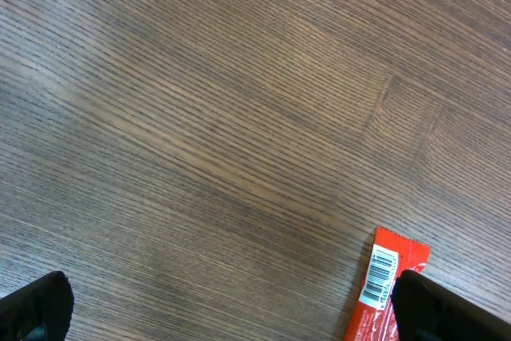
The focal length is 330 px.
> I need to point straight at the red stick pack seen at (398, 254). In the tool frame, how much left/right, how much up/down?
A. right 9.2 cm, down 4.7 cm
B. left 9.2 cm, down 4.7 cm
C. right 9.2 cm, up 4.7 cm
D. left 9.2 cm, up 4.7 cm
A.
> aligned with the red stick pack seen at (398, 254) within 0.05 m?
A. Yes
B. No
B.
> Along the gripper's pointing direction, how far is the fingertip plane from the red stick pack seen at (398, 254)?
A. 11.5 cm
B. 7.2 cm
B.
